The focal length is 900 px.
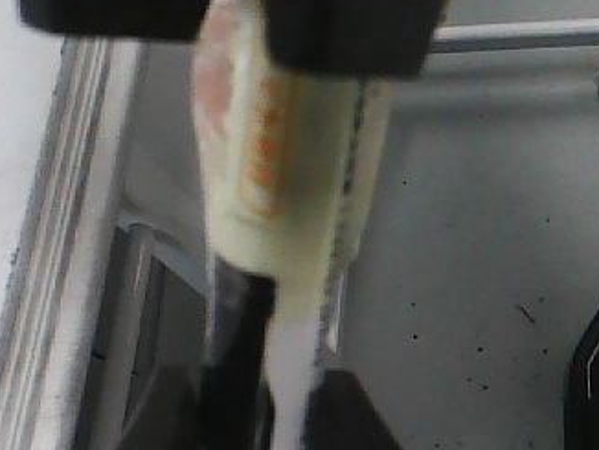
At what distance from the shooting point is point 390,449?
9.5 cm

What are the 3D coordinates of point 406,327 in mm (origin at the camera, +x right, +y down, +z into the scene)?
(125, 119, 1072)

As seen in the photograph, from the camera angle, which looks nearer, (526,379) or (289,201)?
(289,201)

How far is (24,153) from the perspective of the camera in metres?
0.21

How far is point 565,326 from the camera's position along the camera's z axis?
1039 mm

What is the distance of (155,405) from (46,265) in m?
0.12

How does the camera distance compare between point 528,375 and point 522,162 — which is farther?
point 522,162

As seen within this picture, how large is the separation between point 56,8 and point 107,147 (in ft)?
0.47

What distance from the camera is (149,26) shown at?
0.265ft

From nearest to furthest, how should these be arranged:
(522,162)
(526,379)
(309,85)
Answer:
(309,85) → (526,379) → (522,162)

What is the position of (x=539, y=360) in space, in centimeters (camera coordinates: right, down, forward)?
(26.4, 14.9, 102.9)

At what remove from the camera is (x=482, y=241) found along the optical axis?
1094 millimetres

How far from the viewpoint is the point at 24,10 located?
8.3 centimetres

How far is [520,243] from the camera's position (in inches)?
42.73

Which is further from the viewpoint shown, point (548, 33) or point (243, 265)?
point (548, 33)

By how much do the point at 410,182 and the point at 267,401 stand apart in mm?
1053

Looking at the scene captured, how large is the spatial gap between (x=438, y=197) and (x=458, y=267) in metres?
0.09

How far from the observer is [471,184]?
1124 millimetres

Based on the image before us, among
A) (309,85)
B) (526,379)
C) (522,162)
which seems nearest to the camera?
(309,85)

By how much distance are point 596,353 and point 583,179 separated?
0.841 feet

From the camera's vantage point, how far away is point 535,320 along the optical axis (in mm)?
1047

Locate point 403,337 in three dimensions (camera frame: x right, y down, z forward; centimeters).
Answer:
(12.0, 13.0, 106.9)

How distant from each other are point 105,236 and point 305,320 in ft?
0.42
